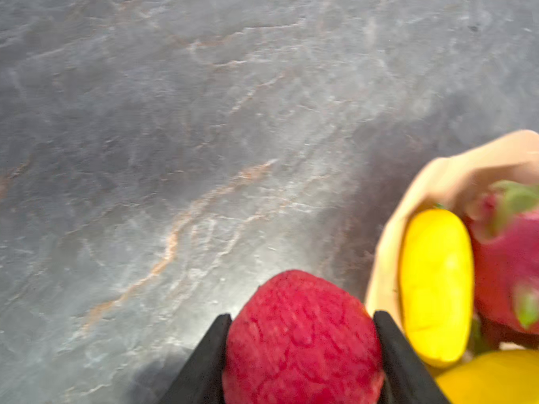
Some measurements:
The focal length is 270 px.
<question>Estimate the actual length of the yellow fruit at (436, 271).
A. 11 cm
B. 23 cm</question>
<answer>A</answer>
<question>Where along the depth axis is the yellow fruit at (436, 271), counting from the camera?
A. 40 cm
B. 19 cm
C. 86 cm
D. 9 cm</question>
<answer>B</answer>
